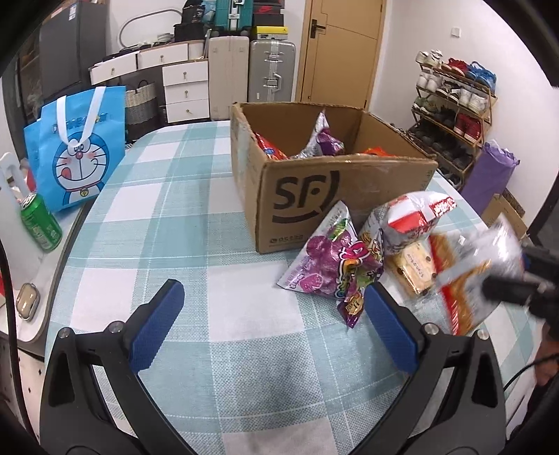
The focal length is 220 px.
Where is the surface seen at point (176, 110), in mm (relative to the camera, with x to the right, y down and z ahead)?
(-780, -878, 1454)

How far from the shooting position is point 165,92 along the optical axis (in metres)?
1.313

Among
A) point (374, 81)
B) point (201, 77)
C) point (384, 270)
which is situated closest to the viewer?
point (384, 270)

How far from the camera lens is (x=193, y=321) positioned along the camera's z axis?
15.7 cm

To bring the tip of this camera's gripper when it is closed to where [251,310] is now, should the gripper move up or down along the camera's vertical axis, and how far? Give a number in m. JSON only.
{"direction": "down", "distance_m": 0.042}

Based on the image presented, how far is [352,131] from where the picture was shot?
307mm

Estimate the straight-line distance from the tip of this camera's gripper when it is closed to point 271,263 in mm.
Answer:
79

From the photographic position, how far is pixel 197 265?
0.198 m

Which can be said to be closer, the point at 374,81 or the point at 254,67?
the point at 254,67

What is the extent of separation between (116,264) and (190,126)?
1.316ft

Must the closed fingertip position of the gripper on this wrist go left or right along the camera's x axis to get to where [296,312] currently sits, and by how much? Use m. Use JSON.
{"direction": "right", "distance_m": 0.020}

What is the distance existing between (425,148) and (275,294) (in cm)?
183.6

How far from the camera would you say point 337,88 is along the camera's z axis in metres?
2.055

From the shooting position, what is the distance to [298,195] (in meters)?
0.167

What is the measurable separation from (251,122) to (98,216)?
255mm

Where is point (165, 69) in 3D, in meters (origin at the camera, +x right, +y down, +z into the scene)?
(-0.807, -1.125, 1.169)

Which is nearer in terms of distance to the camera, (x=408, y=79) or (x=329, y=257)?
(x=329, y=257)

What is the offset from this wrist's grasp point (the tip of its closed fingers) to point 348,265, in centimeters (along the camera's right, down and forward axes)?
(5.8, 0.0, 2.5)

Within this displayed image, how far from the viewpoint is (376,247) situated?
172mm

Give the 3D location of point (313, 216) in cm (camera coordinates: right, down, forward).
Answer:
(3.6, -0.3, 19.0)

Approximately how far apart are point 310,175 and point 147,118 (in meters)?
1.852

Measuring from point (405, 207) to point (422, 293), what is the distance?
0.325 ft

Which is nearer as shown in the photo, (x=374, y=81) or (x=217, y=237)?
(x=217, y=237)

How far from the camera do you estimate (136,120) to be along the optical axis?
4.520 ft

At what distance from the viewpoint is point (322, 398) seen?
117 mm

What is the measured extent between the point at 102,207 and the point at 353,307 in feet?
1.130

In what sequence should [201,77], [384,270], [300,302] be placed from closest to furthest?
[300,302], [384,270], [201,77]
